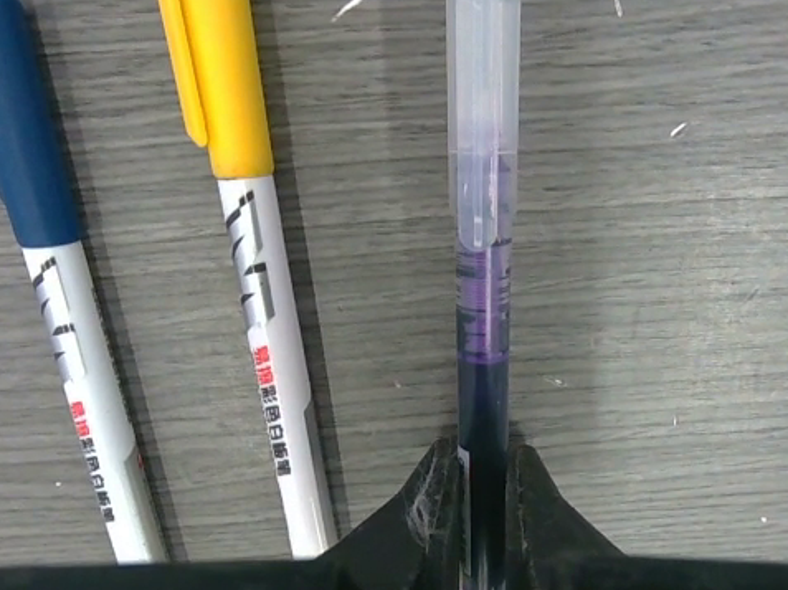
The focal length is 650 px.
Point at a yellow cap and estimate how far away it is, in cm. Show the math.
Position in the image: (205, 12)
Edge pixels: (177, 82), (259, 69)
Apparent size = sqrt((259 - 177)^2 + (82 - 69)^2) = 83 px
Real size: about 1.4 cm
Distance from the camera = focal length * real size / apparent size = 650 * 1.4 / 83 = 11.0 cm
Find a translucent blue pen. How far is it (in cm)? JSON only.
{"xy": [469, 52], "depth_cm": 10.2}
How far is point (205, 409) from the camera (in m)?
0.144
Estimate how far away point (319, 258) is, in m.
0.132
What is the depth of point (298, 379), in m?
0.133
